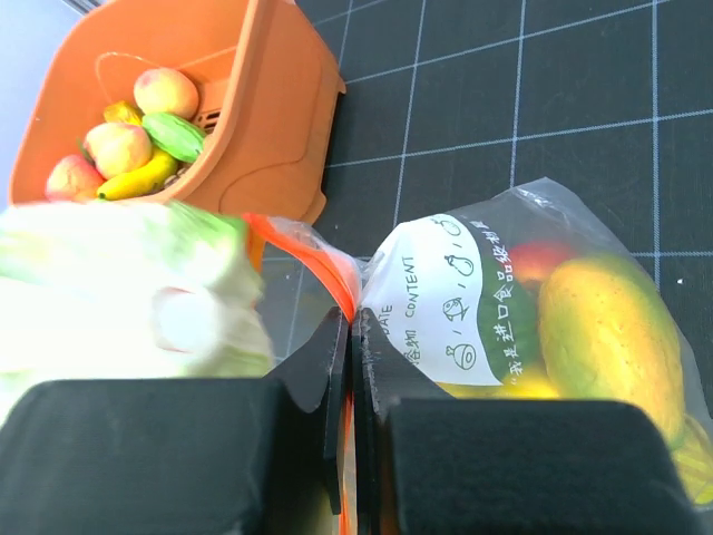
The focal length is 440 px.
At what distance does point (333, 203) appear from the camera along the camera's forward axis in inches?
18.55

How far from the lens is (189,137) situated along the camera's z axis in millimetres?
537

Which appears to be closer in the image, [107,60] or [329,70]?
[329,70]

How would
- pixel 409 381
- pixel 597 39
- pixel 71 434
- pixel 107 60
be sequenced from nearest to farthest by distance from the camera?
pixel 71 434 → pixel 409 381 → pixel 597 39 → pixel 107 60

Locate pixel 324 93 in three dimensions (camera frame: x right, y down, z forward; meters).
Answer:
(-0.035, -0.180, 0.450)

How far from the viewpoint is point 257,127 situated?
14.33 inches

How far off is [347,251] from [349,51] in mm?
255

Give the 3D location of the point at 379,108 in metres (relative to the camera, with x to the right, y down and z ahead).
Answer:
(0.023, -0.172, 0.474)

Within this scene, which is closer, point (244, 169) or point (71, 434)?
point (71, 434)

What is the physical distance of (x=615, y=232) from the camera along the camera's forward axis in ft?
1.057

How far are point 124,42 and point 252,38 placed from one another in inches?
13.08

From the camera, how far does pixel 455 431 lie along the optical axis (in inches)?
1.29

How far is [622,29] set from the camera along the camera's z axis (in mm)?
361

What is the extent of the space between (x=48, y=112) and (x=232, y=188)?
36.0 cm

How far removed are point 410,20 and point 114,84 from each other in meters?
0.417

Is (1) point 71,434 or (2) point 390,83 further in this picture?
(2) point 390,83

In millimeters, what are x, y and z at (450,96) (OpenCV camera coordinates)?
(92, -169, 431)

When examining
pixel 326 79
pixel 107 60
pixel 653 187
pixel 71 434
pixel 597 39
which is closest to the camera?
pixel 71 434

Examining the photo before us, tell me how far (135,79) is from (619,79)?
599 mm

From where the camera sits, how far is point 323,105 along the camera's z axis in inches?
17.78

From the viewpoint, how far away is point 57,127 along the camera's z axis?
55.5cm

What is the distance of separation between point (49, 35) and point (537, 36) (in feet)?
2.375

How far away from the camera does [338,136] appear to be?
495mm
